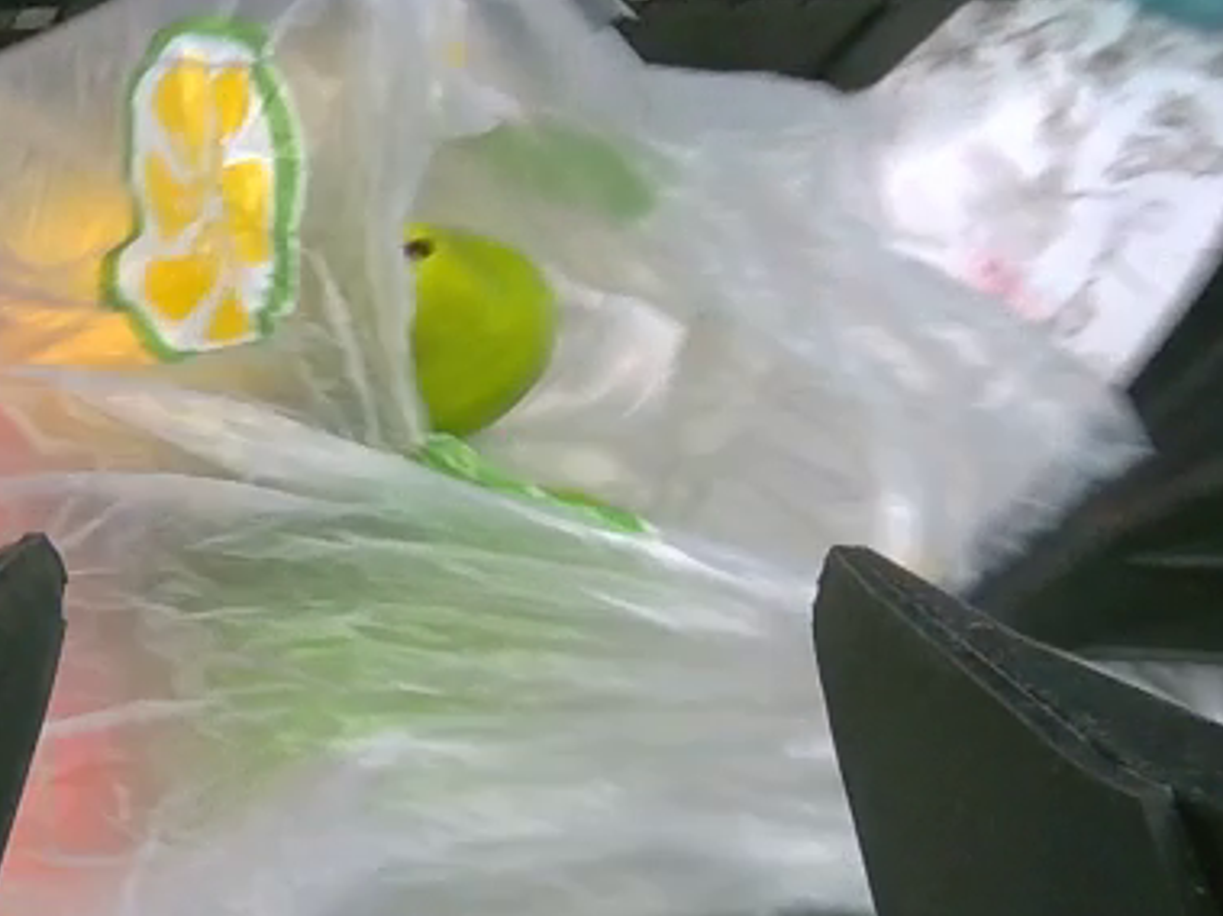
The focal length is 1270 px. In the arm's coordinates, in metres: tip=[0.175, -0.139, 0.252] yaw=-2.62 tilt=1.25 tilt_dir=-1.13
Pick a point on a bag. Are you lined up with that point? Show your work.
Bag: at (417, 724)
Spot straight below the gripper: (375, 641)
Error right in the picture ≈ 0.007 m
Error up in the picture ≈ -0.011 m
Picture right, in the arm's axes = (cos(yaw), sin(yaw)) = (cos(-2.62), sin(-2.62)) = (-0.867, -0.498)
Picture up, in the arm's axes = (-sin(yaw), cos(yaw)) = (0.498, -0.867)
Move = error right × picture right + error up × picture up = 0.007 × (-0.867, -0.498) + (-0.011) × (0.498, -0.867) = (-0.012, 0.006) m
Target = tip + move = (0.175, -0.139) + (-0.012, 0.006) = (0.163, -0.133) m
Length of the move = √((-0.012)² + 0.006²) = 0.013 m
Lined up (within 0.02 m)? 0.013 < 0.02, so yes
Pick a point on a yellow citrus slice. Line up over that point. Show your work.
Yellow citrus slice: at (208, 195)
Spot straight below the gripper: (375, 641)
Error right in the picture ≈ -0.030 m
Error up in the picture ≈ 0.070 m
Picture right, in the arm's axes = (cos(yaw), sin(yaw)) = (cos(-2.62), sin(-2.62)) = (-0.867, -0.498)
Picture up, in the arm's axes = (-sin(yaw), cos(yaw)) = (0.498, -0.867)
Move = error right × picture right + error up × picture up = -0.030 × (-0.867, -0.498) + 0.070 × (0.498, -0.867) = (0.061, -0.046) m
Target = tip + move = (0.175, -0.139) + (0.061, -0.046) = (0.236, -0.185) m
Length of the move = √(0.061² + (-0.046)²) = 0.076 m
Already lined up (within 0.02 m)? 0.076 ≥ 0.02, so no
